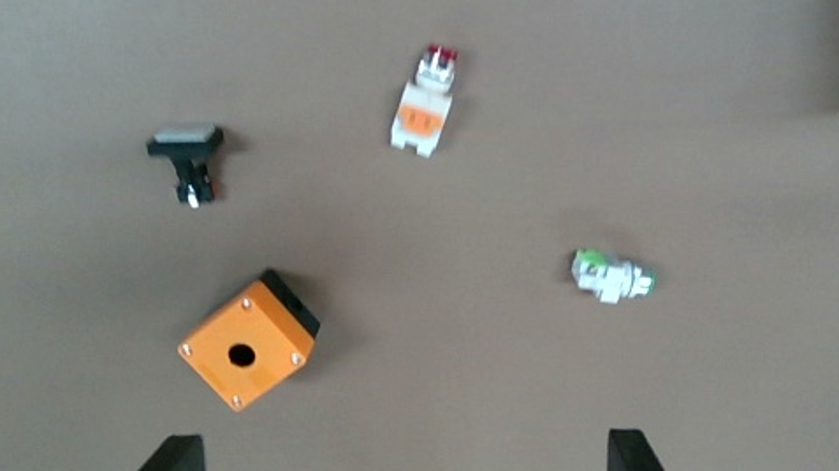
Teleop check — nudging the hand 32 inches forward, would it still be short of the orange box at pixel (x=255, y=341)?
no
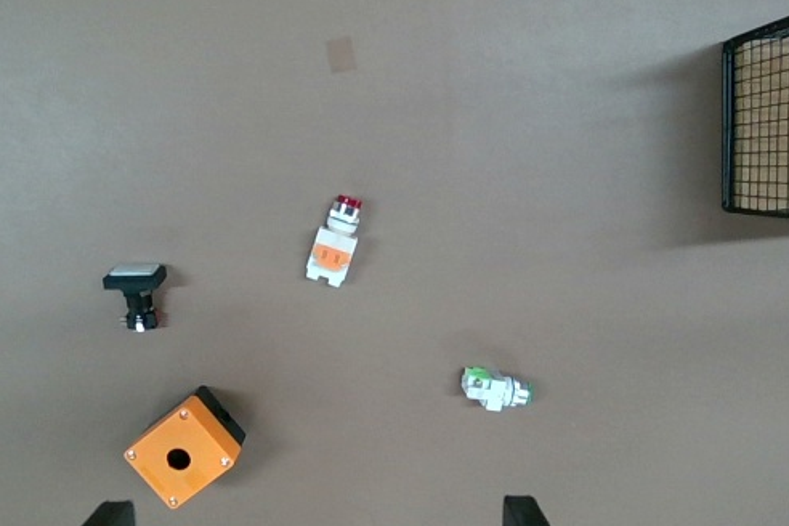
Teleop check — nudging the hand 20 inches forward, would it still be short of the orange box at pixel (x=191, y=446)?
no
